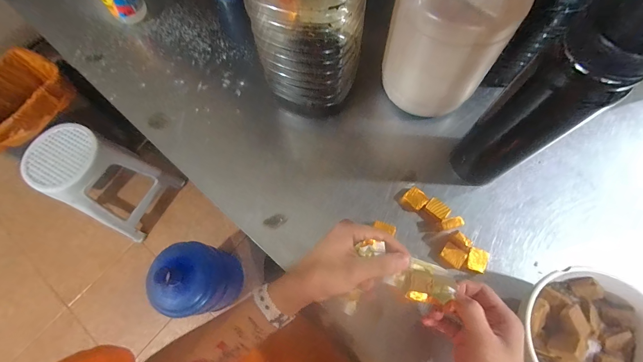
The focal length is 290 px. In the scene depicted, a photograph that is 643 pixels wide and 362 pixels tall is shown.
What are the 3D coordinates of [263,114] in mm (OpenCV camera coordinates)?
(-99, -115, 503)

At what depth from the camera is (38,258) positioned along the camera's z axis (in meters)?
1.527

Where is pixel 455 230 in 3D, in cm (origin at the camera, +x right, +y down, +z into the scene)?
(17.9, 6.6, 39.2)

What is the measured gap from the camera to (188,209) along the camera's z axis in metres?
1.516

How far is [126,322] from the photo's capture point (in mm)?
1375

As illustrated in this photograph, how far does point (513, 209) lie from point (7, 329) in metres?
2.175

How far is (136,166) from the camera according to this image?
1.244 meters

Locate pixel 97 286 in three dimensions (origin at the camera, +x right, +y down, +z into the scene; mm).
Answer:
(-1044, 492, 1369)

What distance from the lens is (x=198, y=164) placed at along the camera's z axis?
1.501 ft

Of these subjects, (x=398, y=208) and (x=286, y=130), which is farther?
(x=286, y=130)

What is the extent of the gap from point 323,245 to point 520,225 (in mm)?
297

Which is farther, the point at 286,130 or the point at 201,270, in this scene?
the point at 201,270

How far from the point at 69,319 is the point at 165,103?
139.4 cm

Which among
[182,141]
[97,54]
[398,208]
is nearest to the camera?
[398,208]

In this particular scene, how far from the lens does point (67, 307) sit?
4.366 ft

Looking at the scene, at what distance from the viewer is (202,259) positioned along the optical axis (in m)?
1.027

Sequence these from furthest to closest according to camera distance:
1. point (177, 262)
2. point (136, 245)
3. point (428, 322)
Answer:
point (136, 245) → point (177, 262) → point (428, 322)

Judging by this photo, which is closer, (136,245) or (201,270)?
(201,270)

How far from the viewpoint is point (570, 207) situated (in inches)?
16.97

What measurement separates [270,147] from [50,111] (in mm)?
1174

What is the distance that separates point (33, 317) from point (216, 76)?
1.774m

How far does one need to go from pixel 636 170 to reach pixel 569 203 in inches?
5.11

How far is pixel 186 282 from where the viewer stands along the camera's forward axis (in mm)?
988
